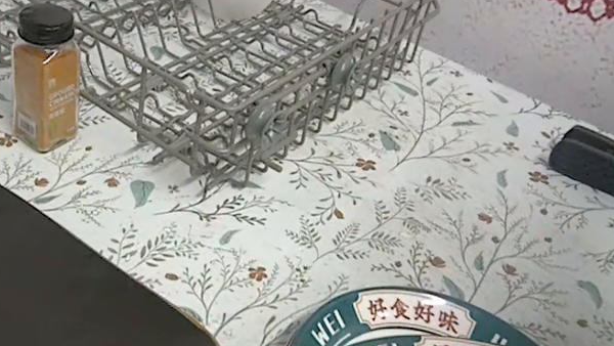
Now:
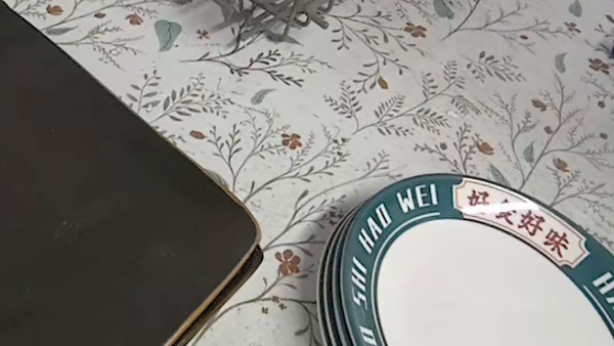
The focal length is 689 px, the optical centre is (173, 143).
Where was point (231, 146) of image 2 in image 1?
[203, 284]
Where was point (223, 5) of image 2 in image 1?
[189, 162]
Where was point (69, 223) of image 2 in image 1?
out of view
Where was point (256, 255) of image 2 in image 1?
out of view
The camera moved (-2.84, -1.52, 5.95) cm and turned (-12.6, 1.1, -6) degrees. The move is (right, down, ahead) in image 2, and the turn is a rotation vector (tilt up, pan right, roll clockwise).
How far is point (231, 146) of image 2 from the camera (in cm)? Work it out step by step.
Same point in image 1: (203, 284)
Lens distortion: small, but non-square pixels can throw off triangulation
Depth by eye ≈ 42.9 cm
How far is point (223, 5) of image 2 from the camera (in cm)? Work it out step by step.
Same point in image 1: (189, 162)
Lens distortion: small, but non-square pixels can throw off triangulation
Depth by eye ≈ 51.1 cm
